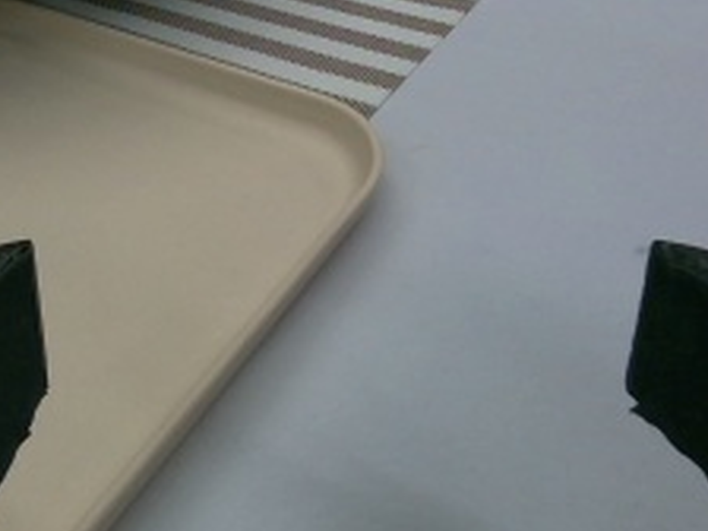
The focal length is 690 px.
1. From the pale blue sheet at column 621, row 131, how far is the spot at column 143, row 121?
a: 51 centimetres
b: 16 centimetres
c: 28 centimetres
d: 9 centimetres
b
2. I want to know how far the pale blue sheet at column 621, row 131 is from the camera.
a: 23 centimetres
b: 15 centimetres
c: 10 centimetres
a
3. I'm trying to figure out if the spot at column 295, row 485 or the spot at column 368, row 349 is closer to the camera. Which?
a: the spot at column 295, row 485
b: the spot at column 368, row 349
a
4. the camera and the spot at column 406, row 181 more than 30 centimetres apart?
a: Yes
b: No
b
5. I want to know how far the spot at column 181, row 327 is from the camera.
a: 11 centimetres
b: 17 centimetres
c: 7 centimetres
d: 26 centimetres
b
